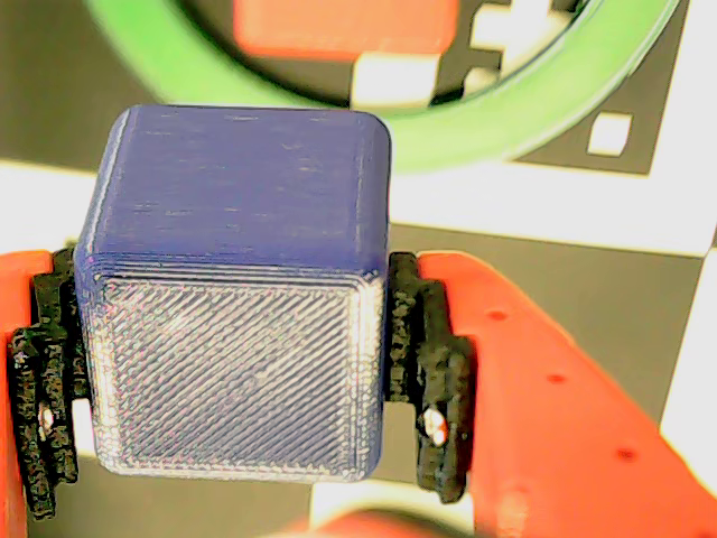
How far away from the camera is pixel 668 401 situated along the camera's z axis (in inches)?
4.67

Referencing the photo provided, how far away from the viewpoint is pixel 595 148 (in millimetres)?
101

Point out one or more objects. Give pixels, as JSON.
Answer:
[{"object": "red cube", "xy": [342, 25]}, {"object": "green circle", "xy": [471, 128]}, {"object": "blue cube", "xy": [236, 304]}]

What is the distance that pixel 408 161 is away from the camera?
4.06 inches

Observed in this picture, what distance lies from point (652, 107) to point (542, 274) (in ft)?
0.094

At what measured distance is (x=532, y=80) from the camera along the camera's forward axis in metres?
0.096

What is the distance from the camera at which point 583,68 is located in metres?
0.094

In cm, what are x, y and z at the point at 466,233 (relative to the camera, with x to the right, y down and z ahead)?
(1.2, -0.5, 10.8)

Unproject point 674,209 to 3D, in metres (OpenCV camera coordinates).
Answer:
(0.042, -0.008, 0.105)

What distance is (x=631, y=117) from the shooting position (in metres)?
0.099

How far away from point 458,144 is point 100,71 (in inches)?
2.05

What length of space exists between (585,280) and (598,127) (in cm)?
2.4

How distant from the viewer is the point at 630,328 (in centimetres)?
11.3

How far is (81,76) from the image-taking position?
10.3 cm

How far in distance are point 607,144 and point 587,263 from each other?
19mm
